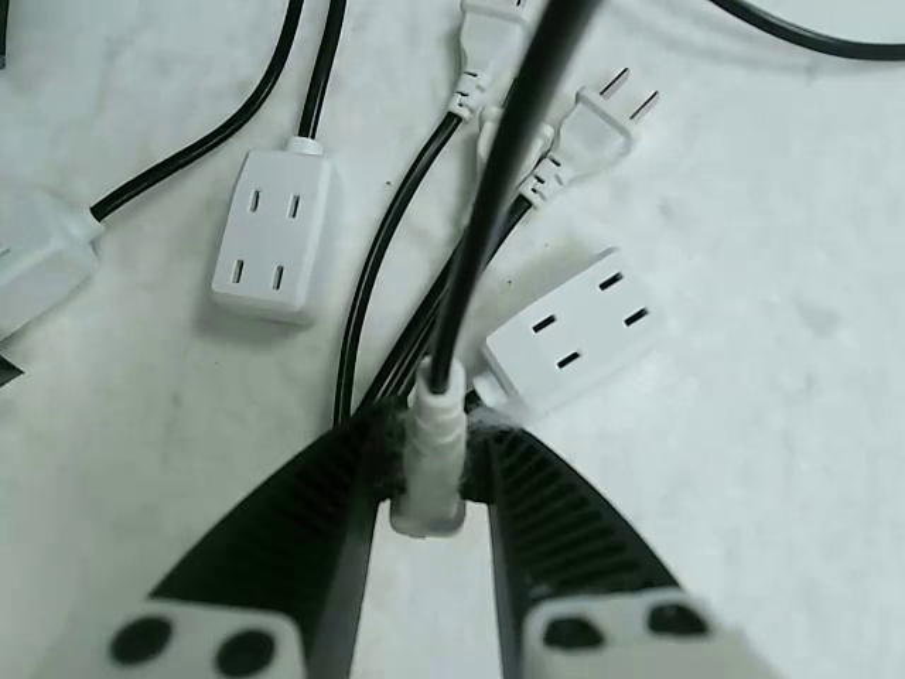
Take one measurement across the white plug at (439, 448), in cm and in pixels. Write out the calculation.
Physical span ≈ 1.2 cm
Opposite edges: (403, 445), (466, 451)
Span in pixels = √((466 - 403)² + (451 - 445)²) = 63 px
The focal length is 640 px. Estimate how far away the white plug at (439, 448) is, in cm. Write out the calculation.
Distance = focal length × physical span / span in pixels = 640 × 1.2 / 63 = 12.2 cm
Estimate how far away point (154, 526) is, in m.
0.19
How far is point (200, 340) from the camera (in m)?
0.20
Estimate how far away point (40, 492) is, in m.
0.19
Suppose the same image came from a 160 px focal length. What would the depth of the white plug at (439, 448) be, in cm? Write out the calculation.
Distance = focal length × physical span / span in pixels = 160 × 1.2 / 63 = 3.0 cm
